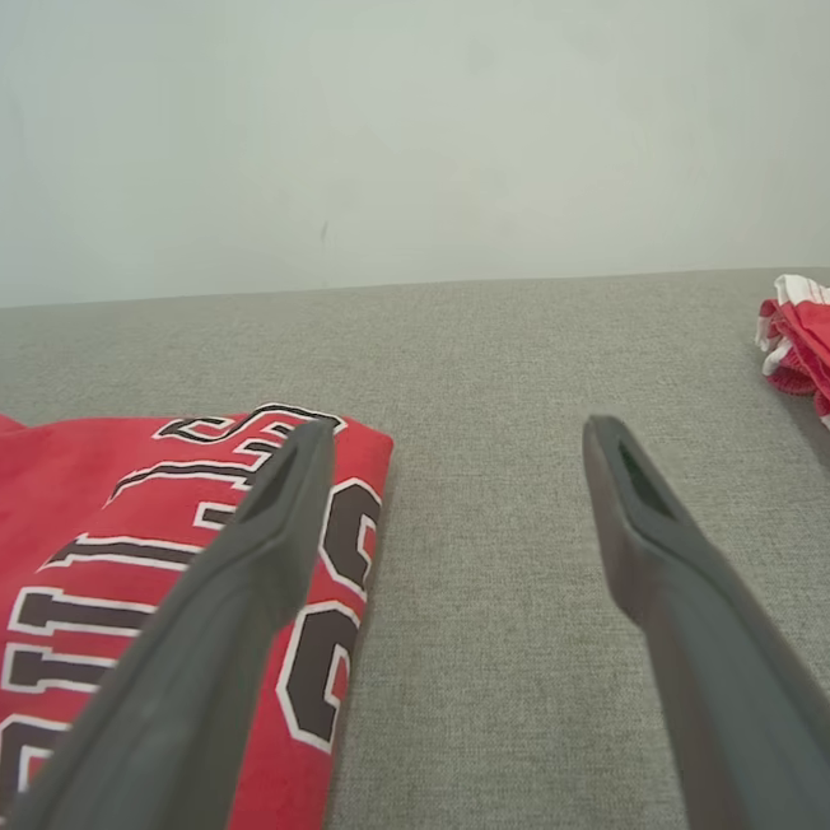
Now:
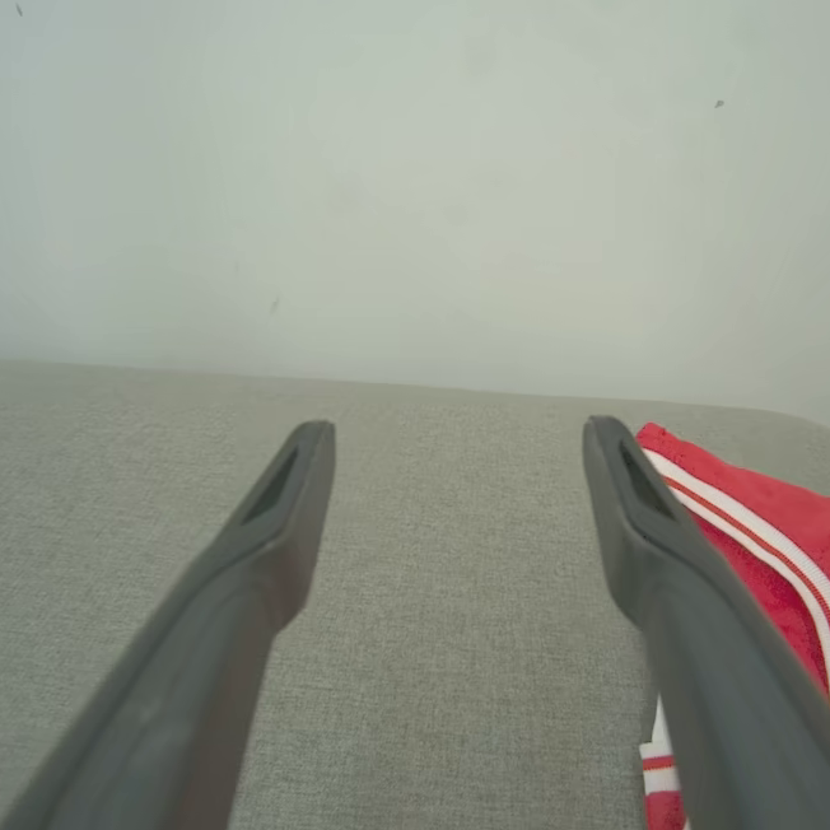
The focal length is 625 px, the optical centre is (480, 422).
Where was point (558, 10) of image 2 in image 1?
out of view
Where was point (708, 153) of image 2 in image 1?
[731, 19]
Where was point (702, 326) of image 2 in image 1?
[739, 198]
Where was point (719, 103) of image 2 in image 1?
out of view
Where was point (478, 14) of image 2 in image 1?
out of view
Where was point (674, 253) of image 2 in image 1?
[706, 126]
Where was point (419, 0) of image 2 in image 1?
out of view
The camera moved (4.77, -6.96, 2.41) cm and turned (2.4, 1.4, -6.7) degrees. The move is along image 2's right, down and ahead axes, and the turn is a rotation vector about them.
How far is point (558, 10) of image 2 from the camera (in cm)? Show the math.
In image 1: out of view, so can't triangulate
Depth ≈ 47.1 cm
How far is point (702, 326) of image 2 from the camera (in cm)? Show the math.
In image 1: (739, 198)
Lens distortion: small
With the camera's turn undone = (739, 198) rotated by (-2.4, -1.4, 6.7) degrees = (740, 259)
Parallax in y = 259 − 326 = -67 px
Pixels from centre = 259 − 422 = -163 px
Depth = (focal length × move down − pixels from centre × move ahead) / parallax = (625 × (-6.96) − (-163) × 2.41) / (-67) = (-4350 − (-392.83)) / (-67) = -3957.17 / (-67) = 59.1 cm
